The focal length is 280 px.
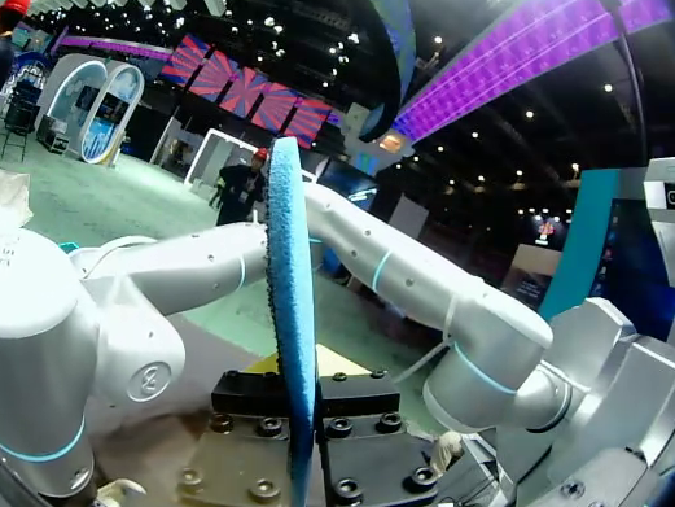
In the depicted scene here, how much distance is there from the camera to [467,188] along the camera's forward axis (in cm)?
635.5

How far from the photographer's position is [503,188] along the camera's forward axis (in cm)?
614.2

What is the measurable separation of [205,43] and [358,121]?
477.7 cm

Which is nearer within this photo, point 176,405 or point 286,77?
point 176,405

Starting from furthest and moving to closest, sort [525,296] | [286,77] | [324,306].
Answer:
[286,77]
[525,296]
[324,306]

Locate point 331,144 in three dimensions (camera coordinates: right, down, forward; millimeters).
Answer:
(-136, -2696, 6441)

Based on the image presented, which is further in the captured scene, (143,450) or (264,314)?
(264,314)

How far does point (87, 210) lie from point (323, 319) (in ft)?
12.153

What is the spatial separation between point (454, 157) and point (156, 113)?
316.71 inches

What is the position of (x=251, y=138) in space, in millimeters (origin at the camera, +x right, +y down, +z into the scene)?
(-2135, -2924, 6278)

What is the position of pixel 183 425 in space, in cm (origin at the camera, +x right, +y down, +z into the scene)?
(-32.6, 38.0, 43.9)

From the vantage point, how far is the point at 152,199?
444.2 cm

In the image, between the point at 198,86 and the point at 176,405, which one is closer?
the point at 176,405

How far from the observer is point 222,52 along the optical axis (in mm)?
5376

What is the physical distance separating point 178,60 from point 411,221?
7.494 meters

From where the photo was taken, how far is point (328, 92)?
605.2 centimetres

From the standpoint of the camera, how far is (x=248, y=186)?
3176 millimetres

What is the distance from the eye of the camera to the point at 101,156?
423.9cm

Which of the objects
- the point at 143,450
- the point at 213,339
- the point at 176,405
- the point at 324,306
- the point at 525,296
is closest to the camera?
the point at 143,450

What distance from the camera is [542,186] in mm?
5043

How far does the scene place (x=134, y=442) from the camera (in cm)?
31.5

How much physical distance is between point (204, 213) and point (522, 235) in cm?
761.1

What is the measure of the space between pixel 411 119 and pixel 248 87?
13.672 ft
